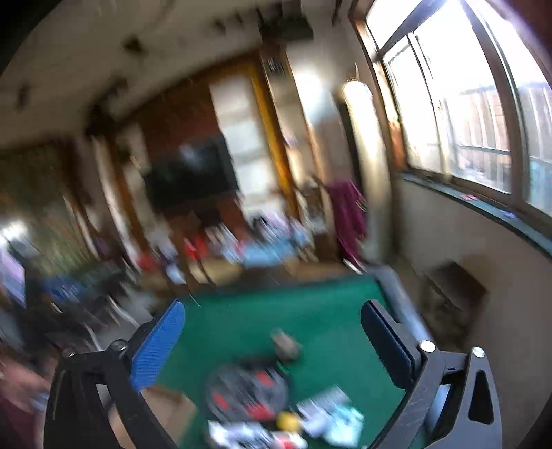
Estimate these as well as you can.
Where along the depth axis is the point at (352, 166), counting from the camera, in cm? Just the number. 172
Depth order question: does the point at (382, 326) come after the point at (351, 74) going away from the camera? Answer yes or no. no
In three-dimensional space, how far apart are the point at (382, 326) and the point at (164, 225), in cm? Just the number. 297
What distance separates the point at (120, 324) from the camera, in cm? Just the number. 194
